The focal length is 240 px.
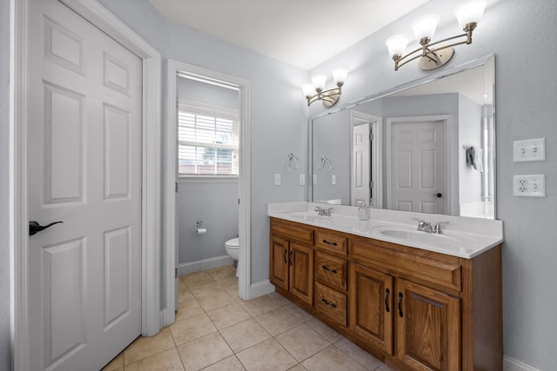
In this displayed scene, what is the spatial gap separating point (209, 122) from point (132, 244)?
1996mm

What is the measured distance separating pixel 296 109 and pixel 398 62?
1.15 meters

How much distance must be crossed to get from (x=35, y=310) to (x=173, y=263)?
90cm

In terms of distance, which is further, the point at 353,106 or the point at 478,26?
the point at 353,106

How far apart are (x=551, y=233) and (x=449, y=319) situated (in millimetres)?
713

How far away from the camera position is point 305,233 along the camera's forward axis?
2004mm

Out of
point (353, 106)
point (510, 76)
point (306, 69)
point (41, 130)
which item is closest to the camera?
point (41, 130)

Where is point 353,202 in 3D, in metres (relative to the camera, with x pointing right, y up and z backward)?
(0.71, -0.16, -2.27)

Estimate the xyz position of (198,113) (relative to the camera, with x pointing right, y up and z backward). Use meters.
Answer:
(-1.04, 0.94, -3.13)

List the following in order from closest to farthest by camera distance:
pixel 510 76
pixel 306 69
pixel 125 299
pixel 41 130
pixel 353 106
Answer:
pixel 41 130, pixel 510 76, pixel 125 299, pixel 353 106, pixel 306 69

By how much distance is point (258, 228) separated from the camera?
242 centimetres

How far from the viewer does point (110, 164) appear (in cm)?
150

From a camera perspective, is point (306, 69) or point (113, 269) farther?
point (306, 69)

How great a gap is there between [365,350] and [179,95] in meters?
3.18

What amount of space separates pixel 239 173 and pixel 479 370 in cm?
206

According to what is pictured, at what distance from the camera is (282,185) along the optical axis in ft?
8.45

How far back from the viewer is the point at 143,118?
1.77m

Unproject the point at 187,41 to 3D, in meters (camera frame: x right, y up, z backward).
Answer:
(-0.77, 1.23, -2.04)

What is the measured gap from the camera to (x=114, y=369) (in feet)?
4.73

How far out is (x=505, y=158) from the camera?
1372 mm

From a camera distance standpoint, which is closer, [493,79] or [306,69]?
[493,79]

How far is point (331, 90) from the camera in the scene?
2359 millimetres

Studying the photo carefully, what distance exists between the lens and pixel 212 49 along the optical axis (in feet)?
7.12
